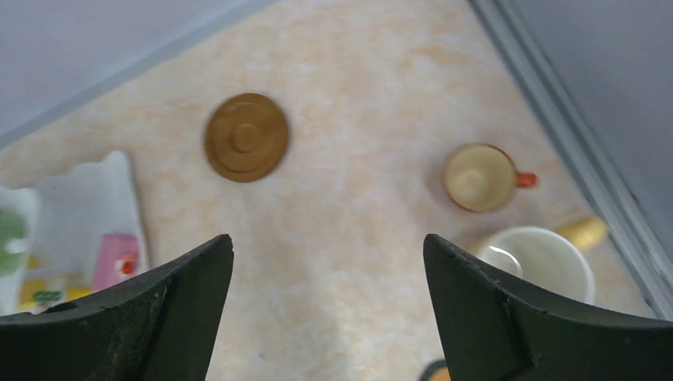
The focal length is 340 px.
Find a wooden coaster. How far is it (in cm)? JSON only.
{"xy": [246, 128], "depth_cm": 41.8}
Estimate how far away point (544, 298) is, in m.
0.080
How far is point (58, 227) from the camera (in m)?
0.446
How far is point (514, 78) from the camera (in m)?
0.378
